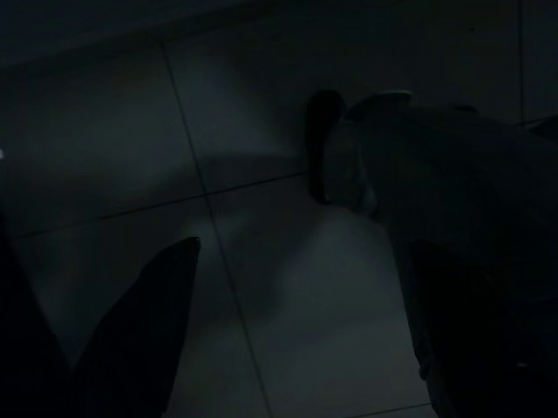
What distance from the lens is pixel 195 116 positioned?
0.55 meters

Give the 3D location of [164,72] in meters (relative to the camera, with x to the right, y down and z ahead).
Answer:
(-0.173, -0.205, 0.520)

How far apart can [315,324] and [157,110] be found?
1.526 feet

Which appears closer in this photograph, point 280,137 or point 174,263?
point 174,263

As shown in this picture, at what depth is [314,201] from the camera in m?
0.58

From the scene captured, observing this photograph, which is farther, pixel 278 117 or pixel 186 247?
pixel 278 117

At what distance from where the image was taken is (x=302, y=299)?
2.092 ft

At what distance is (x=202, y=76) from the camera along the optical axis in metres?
0.53

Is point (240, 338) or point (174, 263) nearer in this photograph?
point (174, 263)

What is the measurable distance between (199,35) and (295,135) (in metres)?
0.20

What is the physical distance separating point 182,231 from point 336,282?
0.29 m

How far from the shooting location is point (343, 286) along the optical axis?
0.63 m

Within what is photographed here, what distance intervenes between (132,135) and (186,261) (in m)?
0.52

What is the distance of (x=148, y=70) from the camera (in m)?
0.52

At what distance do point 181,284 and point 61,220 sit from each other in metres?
0.61

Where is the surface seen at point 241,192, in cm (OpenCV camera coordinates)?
(-6.4, -2.8, 57.8)

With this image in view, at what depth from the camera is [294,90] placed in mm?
537

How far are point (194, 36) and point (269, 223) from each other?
1.012ft

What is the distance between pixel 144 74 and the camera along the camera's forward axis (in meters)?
0.52

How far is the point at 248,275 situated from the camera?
2.036ft

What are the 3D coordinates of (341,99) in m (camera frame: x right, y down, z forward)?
(0.094, -0.168, 0.534)
